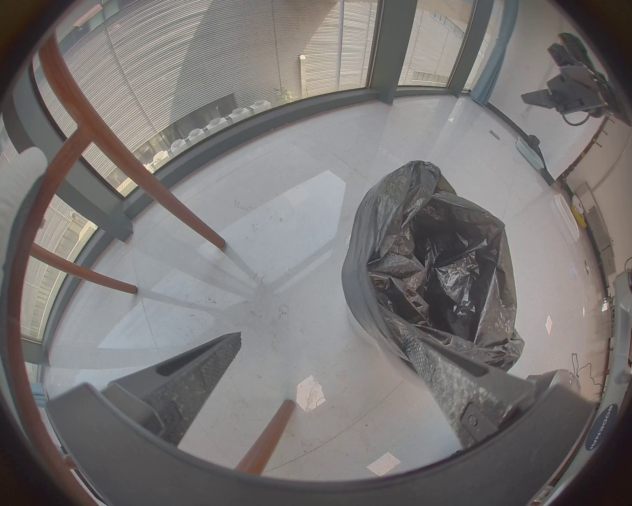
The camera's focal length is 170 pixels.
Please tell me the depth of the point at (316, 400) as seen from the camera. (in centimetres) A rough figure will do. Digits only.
30
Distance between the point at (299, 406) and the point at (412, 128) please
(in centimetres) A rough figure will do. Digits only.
116
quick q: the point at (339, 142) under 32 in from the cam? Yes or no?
yes
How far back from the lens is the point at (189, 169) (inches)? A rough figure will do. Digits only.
20
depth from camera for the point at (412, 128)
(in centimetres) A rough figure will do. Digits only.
68
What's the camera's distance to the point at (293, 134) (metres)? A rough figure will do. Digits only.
0.61
